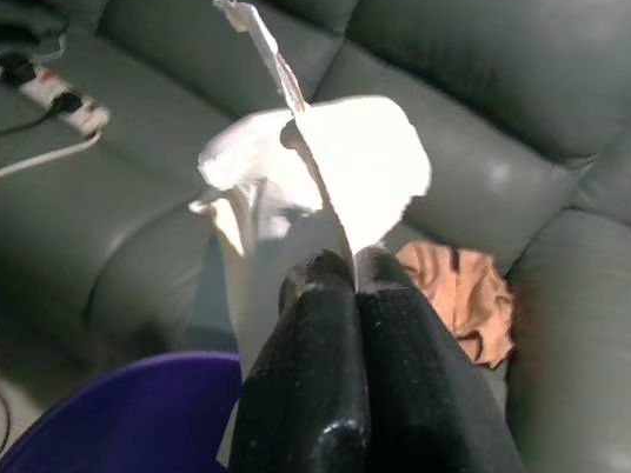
Tell me whether the orange cloth at (460, 294) is closer to the camera than the spot at pixel (346, 252). Format: JSON
Answer:
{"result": false}
How far off is the spot at pixel (12, 95) from the orange cloth at (460, 294)? Measure in cm. Format: JSON
Answer:
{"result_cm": 76.4}
Quick one: depth of the spot at pixel (493, 307)? Measure in cm. Format: JSON
Answer:
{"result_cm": 70.7}
Now find how far the spot at pixel (493, 307) is from the spot at pixel (609, 158). Measure in cm. Format: JSON
Answer:
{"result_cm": 38.3}
How far is the spot at pixel (442, 247) from the spot at pixel (167, 64)? Measure in cm. Format: JSON
Answer:
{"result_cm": 64.6}
Quick one: depth of the spot at pixel (347, 314)? Measure in cm. Format: JSON
Answer:
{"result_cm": 6.8}
Which is farther out, the spot at pixel (167, 64) or the spot at pixel (442, 247)? Format: JSON
Answer:
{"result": "spot at pixel (167, 64)"}
Where along the depth axis is the spot at pixel (12, 95), counting from the camera? Measure in cm. Format: JSON
Answer:
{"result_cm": 74.9}
